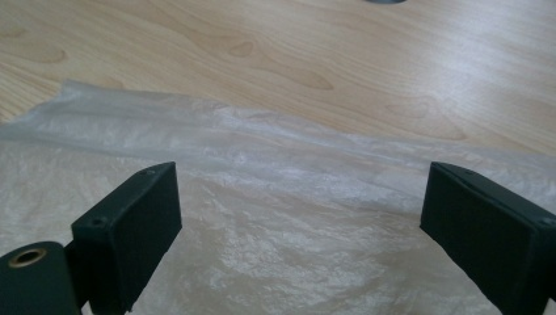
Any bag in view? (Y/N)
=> Y
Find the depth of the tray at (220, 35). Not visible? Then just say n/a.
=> n/a
